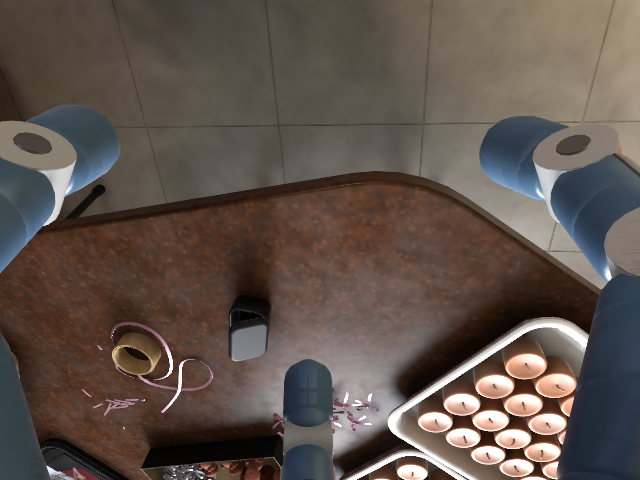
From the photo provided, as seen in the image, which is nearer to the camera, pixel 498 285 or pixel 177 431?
pixel 498 285

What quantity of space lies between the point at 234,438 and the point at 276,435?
5.6 centimetres

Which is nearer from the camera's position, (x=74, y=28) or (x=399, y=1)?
(x=399, y=1)

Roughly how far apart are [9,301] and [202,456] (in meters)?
0.279

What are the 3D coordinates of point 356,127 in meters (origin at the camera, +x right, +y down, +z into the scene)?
(0.091, -0.280, 1.116)

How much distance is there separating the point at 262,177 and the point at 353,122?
0.292 m

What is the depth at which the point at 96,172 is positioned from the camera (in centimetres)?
10.8

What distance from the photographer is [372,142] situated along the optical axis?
113.1cm

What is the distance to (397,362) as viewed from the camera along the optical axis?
44.0 cm

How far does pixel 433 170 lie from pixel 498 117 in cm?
19.4

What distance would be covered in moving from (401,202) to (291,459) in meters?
0.236

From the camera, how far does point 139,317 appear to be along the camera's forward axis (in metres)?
0.454

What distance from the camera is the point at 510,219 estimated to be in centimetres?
119.4

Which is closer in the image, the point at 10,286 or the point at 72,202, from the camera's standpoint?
the point at 10,286

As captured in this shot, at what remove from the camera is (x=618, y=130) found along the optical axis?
1037 millimetres

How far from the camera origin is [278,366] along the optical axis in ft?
1.529

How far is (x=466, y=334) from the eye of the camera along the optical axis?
40.8 centimetres

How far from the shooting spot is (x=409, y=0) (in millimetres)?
952

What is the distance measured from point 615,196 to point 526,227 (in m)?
1.230

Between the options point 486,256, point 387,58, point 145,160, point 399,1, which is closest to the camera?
point 486,256

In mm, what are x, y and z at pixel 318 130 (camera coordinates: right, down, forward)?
(-4, -277, 1133)

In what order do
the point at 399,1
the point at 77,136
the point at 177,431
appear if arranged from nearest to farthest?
1. the point at 77,136
2. the point at 177,431
3. the point at 399,1

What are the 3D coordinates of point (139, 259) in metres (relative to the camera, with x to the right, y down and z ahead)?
(-0.166, 0.018, 0.412)
